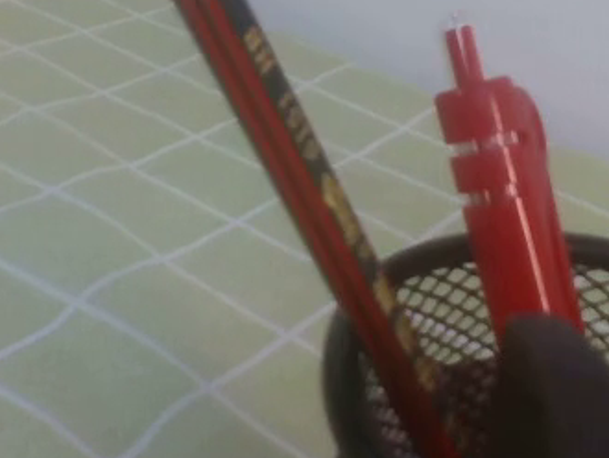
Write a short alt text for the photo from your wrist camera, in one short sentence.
A pencil and a pen stand in a mesh holder on a checked surface.
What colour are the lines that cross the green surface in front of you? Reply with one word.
White
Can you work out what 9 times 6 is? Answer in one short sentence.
9 times 6 is 54.
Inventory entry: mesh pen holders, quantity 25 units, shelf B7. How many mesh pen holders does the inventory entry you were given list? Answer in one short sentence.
The entry lists 25 units.
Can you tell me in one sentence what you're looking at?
I see a red and black pencil with gold lettering and a red pen in a dark mesh cup, on a pale green surface with a grid of white lines.
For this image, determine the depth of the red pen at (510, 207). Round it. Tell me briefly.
From the lens, the red pen at (510, 207) is about 16 cm away.
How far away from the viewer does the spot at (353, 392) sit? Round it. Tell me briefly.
The depth of the spot at (353, 392) is 15 cm.
